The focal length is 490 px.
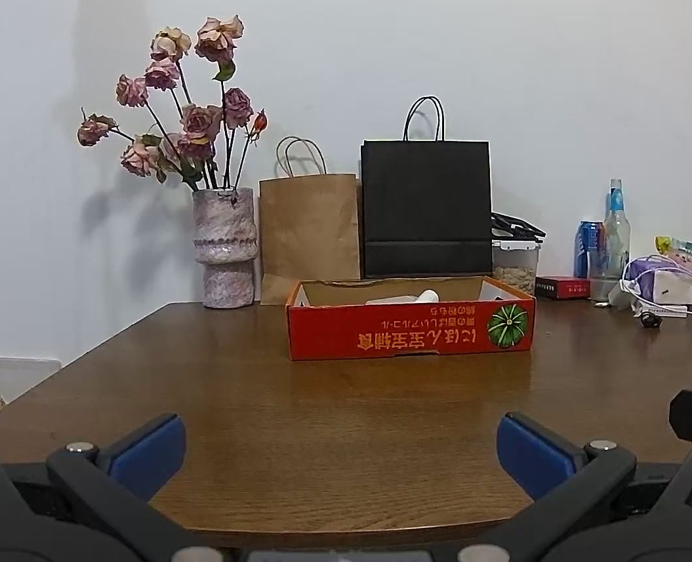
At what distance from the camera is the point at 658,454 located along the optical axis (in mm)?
318

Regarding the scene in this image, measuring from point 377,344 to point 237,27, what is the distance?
554 millimetres

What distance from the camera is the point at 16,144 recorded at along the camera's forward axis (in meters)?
1.017

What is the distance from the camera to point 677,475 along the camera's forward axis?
71 mm

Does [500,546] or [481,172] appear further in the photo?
[481,172]

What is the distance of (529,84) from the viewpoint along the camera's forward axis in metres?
0.993

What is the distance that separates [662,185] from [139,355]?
119.6 cm

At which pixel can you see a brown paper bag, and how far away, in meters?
(309, 237), 0.984 meters

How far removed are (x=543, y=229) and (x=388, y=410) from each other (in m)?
0.755

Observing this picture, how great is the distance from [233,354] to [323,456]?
31.1cm

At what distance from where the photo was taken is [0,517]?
0.056 meters

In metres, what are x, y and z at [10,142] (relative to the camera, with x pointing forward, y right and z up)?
(1.016, -0.866, 0.367)

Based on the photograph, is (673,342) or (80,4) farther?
(80,4)

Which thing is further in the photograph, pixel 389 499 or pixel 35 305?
pixel 35 305

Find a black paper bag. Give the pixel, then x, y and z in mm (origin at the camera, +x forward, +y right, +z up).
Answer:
(426,207), at (932, 154, 142)

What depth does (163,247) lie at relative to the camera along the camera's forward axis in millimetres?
1057

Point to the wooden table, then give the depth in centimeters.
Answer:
(346,437), 40.0 centimeters

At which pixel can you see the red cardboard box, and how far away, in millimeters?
(409, 330), 610 millimeters

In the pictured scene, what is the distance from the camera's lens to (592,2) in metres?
0.955

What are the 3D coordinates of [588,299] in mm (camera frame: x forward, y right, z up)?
(944, 511, -36)

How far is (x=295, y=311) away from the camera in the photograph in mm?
599
